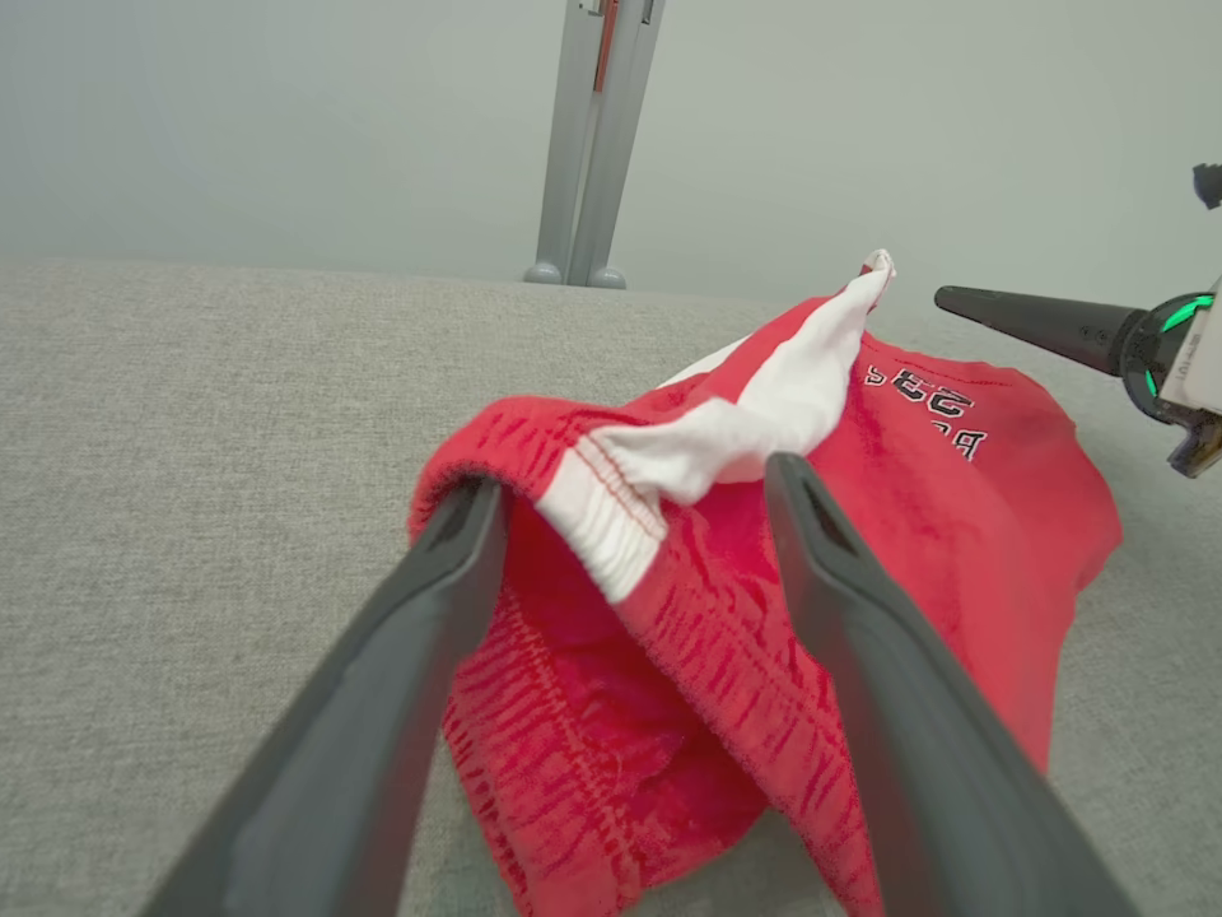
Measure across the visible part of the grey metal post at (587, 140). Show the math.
Actual size ≈ 7.8 cm
Edges: (550, 135), (633, 146)
Size in the image = √((633 − 550)² + (146 − 135)²) = 84 px
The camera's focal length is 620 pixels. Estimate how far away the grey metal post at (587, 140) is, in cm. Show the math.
Distance = focal length × actual size ÷ size in the image = 620 × 7.8 ÷ 84 = 57.6 cm
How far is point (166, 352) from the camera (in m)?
0.234
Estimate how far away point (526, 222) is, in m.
0.613
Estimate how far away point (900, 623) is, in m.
0.073
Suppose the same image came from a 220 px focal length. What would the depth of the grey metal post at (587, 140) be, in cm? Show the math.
Distance = focal length × actual size ÷ size in the image = 220 × 7.8 ÷ 84 = 20.4 cm
